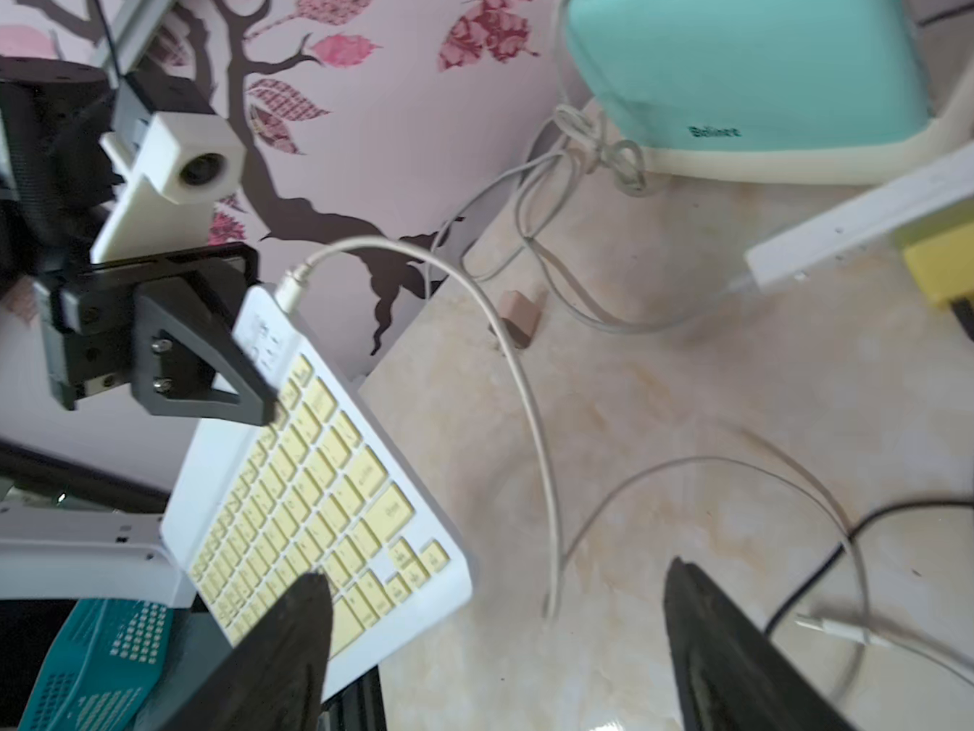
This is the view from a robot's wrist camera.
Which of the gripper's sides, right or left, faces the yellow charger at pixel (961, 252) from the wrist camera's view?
right

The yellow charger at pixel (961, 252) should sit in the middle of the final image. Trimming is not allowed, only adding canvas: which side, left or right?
right

